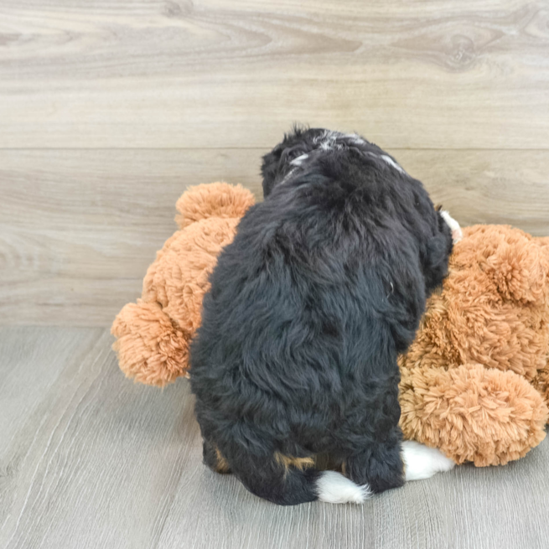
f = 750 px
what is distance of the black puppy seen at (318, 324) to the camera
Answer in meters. The camera is separated from the black puppy seen at (318, 324) by 0.510 meters.
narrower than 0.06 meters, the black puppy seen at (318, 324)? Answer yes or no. No
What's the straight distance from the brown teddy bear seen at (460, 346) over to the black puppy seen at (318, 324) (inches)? The estimated distance from the black puppy seen at (318, 324) to the brown teddy bear seen at (460, 346) is 5.7 inches.
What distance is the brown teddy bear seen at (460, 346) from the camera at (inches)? The brown teddy bear seen at (460, 346) has a depth from the camera of 23.6 inches.
